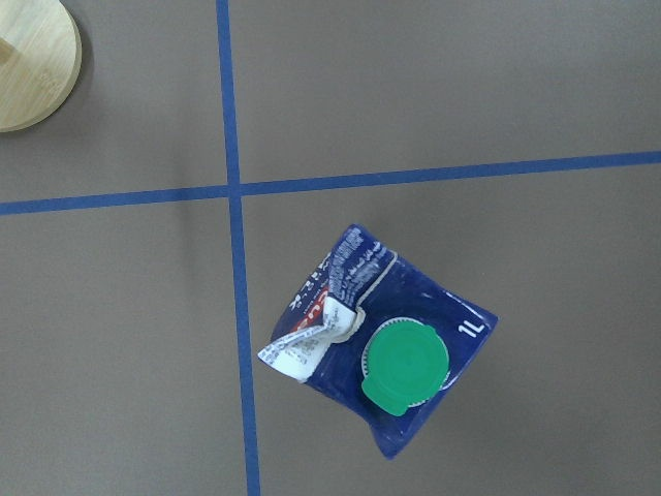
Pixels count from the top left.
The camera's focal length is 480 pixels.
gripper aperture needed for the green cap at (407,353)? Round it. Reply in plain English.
A grasp on the green cap at (407,353) requires a jaw opening of about 3 cm.
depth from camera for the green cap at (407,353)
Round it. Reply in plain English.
The z-distance from the camera to the green cap at (407,353) is 18 cm.
